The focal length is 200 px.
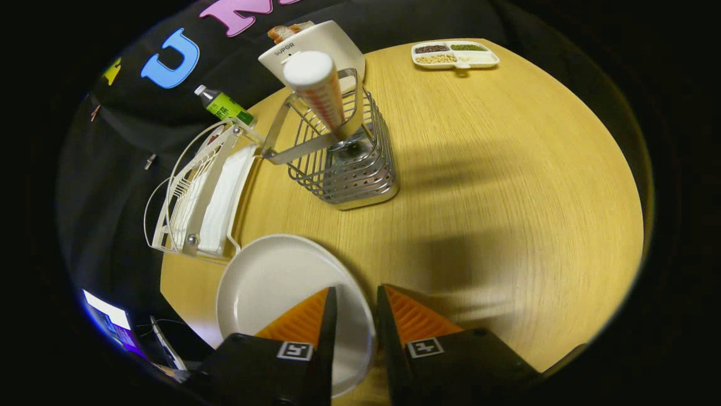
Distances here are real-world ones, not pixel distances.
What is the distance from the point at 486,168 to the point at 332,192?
141mm

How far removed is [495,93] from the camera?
0.18 meters

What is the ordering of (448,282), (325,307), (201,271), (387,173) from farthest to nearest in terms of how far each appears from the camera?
(201,271)
(387,173)
(448,282)
(325,307)

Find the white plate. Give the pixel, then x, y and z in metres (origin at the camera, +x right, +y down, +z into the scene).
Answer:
(276, 287), at (-0.088, 0.101, 0.186)

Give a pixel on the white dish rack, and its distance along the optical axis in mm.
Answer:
[201,193], 207 mm

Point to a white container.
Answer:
(319, 46)

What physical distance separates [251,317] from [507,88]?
463 mm

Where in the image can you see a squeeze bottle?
(319, 90)

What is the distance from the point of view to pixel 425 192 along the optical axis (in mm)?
174

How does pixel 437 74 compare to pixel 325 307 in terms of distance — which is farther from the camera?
pixel 437 74

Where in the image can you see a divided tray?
(455, 54)

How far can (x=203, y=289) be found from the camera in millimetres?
268

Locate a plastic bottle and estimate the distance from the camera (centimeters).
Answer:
(223, 105), 36.0 centimeters

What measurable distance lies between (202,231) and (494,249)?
0.48 meters

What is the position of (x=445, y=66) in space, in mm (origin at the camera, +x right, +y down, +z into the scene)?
(133, -247, 230)

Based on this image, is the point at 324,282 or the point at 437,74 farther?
the point at 437,74

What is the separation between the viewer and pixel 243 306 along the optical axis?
0.618ft

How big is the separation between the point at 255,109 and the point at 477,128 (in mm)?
654

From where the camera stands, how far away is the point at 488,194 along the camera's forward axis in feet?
0.48

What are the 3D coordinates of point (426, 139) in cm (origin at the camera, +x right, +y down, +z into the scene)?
(7.0, -7.7, 19.9)

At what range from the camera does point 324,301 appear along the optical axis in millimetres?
117

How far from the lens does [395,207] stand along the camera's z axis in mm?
181

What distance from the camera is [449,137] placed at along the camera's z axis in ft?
0.62
